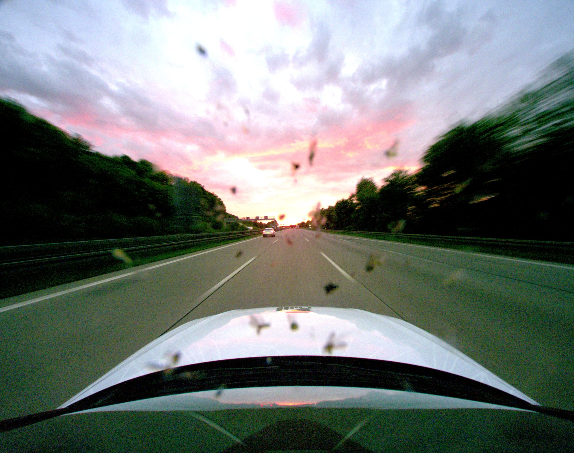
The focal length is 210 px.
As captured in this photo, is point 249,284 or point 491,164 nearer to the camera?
point 249,284

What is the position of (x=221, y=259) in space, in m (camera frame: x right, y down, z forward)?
(-3.53, 1.70, 10.89)

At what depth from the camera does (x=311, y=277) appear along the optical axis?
6559mm

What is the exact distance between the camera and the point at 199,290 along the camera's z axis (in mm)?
5341

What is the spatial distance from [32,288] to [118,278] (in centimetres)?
177

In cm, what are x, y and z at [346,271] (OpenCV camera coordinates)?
(188, 157, 729)

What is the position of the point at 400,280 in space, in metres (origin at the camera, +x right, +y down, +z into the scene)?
(3.06, 1.52, 6.01)

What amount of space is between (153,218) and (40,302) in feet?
195

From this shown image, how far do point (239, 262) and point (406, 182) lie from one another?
27.5 m

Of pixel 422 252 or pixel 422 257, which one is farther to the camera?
pixel 422 252

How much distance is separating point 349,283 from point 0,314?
23.8 feet

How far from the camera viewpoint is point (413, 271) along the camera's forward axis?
23.1ft

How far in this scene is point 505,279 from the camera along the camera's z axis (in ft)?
19.2

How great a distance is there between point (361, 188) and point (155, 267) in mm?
45623

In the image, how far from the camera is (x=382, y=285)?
18.0 ft

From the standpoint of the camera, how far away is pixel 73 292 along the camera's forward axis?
17.9 feet

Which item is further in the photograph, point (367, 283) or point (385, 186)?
point (385, 186)

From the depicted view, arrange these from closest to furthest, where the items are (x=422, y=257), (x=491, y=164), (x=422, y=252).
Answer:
(x=422, y=257) < (x=422, y=252) < (x=491, y=164)

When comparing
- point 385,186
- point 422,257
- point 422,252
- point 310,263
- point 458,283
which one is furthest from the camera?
point 385,186

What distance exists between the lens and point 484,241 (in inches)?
464

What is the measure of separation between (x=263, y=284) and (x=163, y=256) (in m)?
8.39

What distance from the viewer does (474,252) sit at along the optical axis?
37.0 feet

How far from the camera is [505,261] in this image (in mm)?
8479
